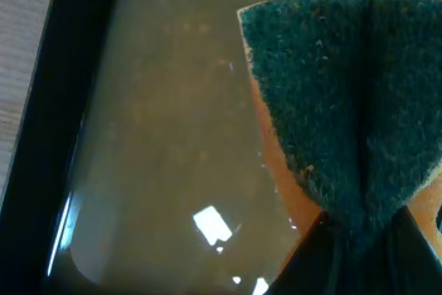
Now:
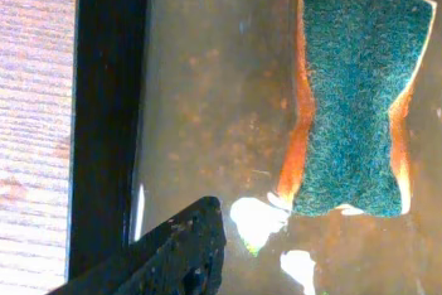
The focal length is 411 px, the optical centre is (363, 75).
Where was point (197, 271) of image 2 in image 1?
on the gripper
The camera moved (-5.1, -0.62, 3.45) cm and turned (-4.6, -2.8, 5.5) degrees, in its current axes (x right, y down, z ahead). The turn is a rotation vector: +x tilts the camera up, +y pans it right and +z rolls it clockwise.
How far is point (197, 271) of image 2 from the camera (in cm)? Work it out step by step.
Match in image 1: it moves with the camera, so can't triangulate
Estimated depth: about 8.5 cm
